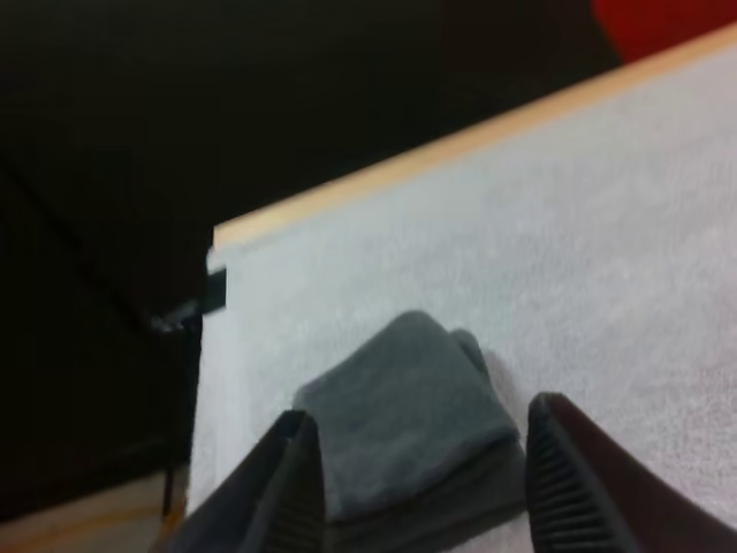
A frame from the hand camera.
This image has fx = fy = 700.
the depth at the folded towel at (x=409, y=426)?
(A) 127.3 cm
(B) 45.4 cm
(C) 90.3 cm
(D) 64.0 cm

B

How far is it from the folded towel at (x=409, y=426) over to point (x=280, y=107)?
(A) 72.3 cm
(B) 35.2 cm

A

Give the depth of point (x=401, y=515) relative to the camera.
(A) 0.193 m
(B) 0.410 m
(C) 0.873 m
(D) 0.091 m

B

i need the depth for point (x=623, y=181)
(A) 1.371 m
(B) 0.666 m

B

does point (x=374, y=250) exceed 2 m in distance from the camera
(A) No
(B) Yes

A

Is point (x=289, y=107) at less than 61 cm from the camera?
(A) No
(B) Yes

A

